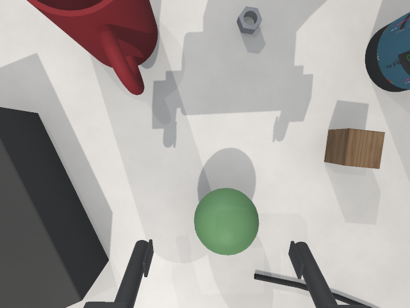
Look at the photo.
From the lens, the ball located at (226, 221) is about 176 mm away.
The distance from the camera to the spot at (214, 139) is 226 mm.
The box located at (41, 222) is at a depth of 165 mm.
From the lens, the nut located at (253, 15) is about 216 mm away.
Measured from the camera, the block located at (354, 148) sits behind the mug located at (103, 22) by 67 mm.
